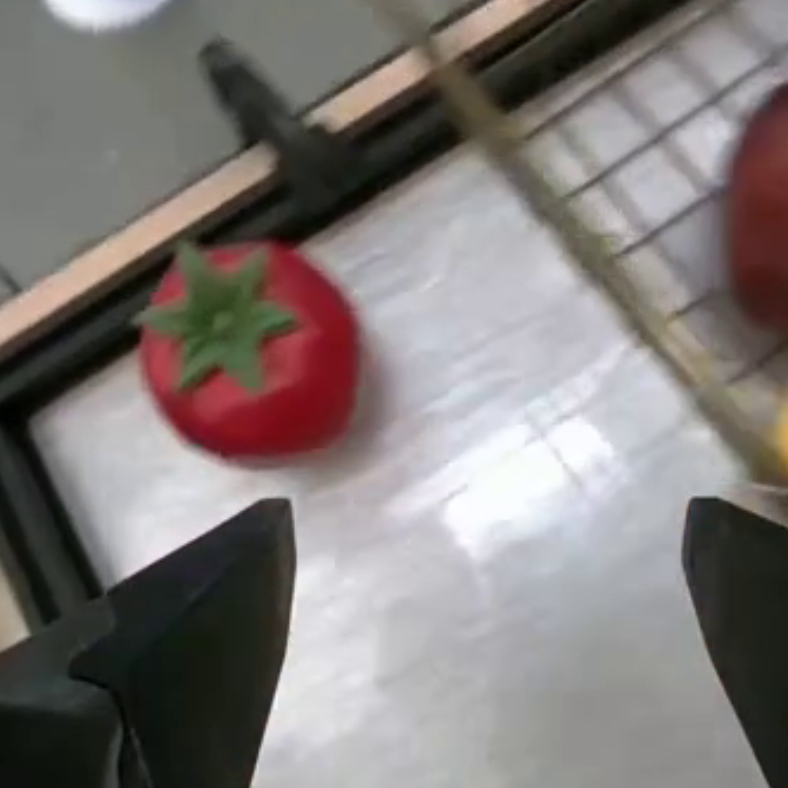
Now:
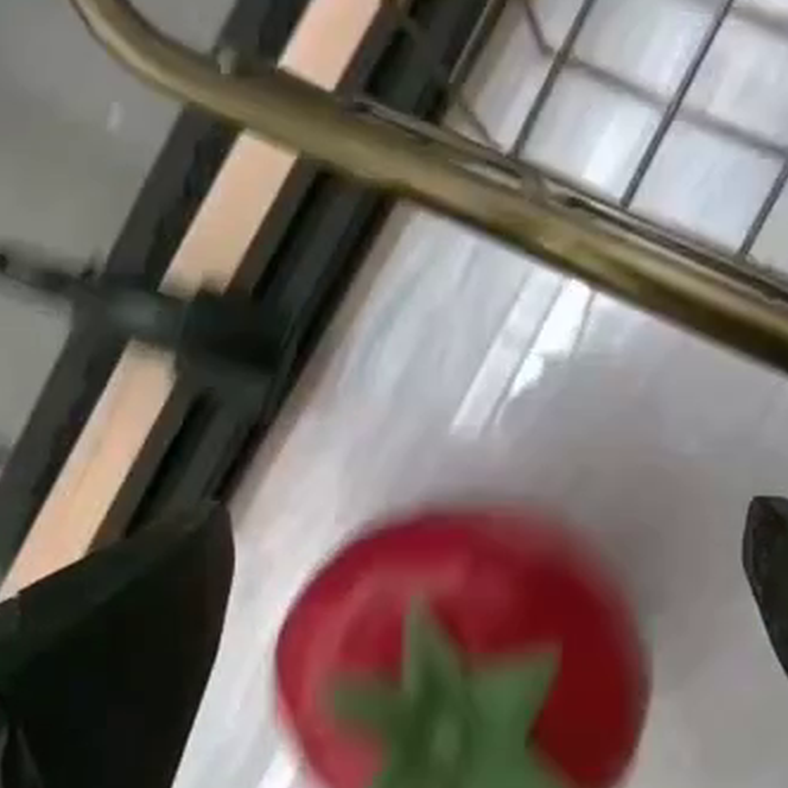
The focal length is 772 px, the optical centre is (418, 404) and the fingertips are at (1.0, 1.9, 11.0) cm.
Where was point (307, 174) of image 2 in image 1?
[427, 86]
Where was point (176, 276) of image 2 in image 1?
[310, 114]
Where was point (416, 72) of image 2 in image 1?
[510, 69]
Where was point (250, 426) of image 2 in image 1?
[303, 219]
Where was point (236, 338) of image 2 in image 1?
[326, 161]
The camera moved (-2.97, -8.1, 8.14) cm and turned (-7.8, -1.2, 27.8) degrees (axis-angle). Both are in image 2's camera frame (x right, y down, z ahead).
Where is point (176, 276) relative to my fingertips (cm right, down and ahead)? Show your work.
In image 1: (310, 114)
Lens distortion: small
Corrected for the turn = (310, 114) rotated by (7.8, 1.2, -27.8) degrees = (165, 80)
Disparity in y = 80 − 276 = -196 px
Pixels from centre = 80 − 404 = -324 px
Depth = (focal length × move down − pixels from centre × move ahead) ÷ disparity = (772 × (-8.1) − (-324) × 8.14) ÷ (-196) = (-6253.2 − (-2637.36)) ÷ (-196) = -3615.84 ÷ (-196) = 18.4 cm
Right of the camera = (x − centre x) × depth ÷ focal length = (176 − 418) × 18.4 ÷ 772 = -5.8 cm
Down from the camera = (y − centre y) × depth ÷ focal length = (276 − 404) × 18.4 ÷ 772 = -3.1 cm
Offset = (right, down, depth) − fingertips = (-5.8, -3.1, 18.4) − (1.0, 1.9, 11.0) = (-6.8, -5.0, 7.4) cm
Between the fingers? no
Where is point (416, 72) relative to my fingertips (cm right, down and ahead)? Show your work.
In image 1: (510, 69)
Lens distortion: small
Corrected for the turn = (510, 69) rotated by (7.8, 1.2, -27.8) degrees = (327, -70)
Disparity in y = -70 − 72 = -142 px
Pixels from centre = -70 − 404 = -474 px
Depth = (focal length × move down − pixels from centre × move ahead) ÷ disparity = (772 × (-8.1) − (-474) × 8.14) ÷ (-142) = (-6253.2 − (-3858.36)) ÷ (-142) = -2394.84 ÷ (-142) = 16.9 cm
Right of the camera = (x − centre x) × depth ÷ focal length = (416 − 418) × 16.9 ÷ 772 = 0.0 cm
Down from the camera = (y − centre y) × depth ÷ focal length = (72 − 404) × 16.9 ÷ 772 = -7.3 cm
Offset = (right, down, depth) − fingertips = (0.0, -7.3, 16.9) − (1.0, 1.9, 11.0) = (-1.0, -9.2, 5.9) cm
Between the fingers? no
